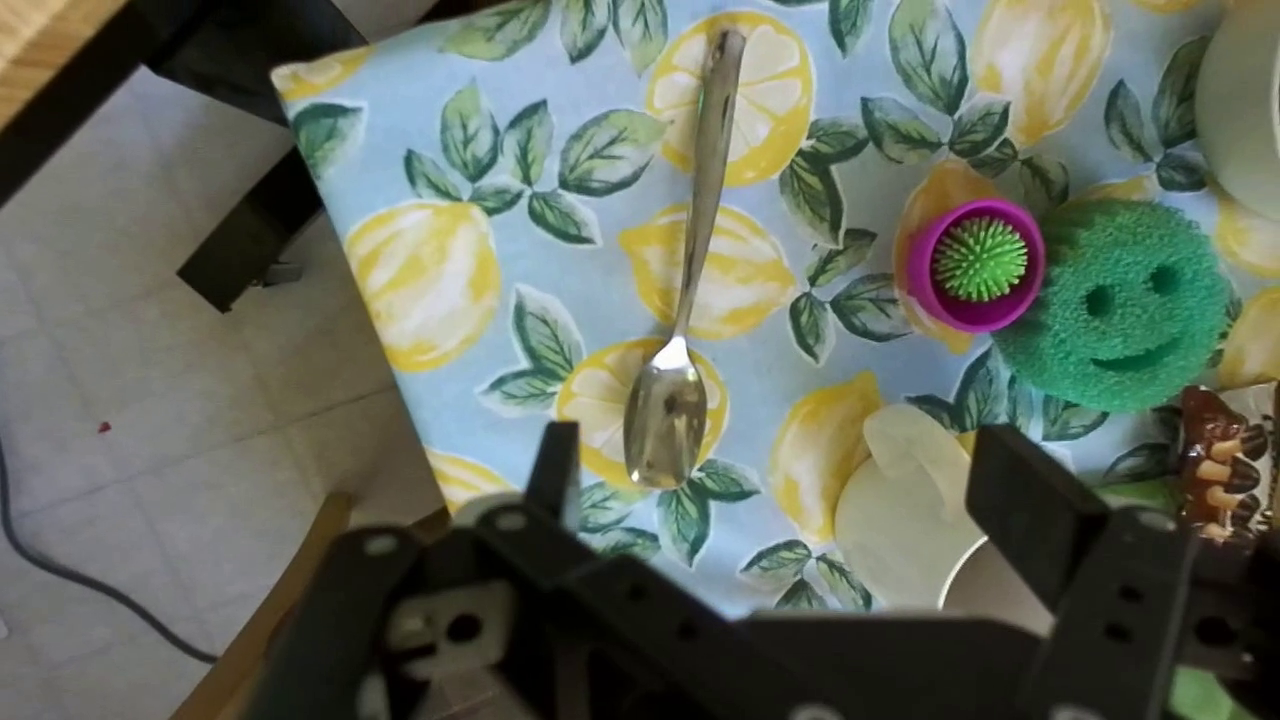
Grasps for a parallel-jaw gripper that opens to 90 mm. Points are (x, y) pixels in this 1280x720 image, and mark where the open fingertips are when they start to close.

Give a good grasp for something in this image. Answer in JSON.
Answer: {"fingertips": [[874, 627], [986, 476]]}

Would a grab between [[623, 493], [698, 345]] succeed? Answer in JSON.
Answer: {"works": true}

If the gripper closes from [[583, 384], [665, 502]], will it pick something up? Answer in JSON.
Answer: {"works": false, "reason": "slips"}

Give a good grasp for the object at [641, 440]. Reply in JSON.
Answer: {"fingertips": [[604, 400], [720, 427]]}

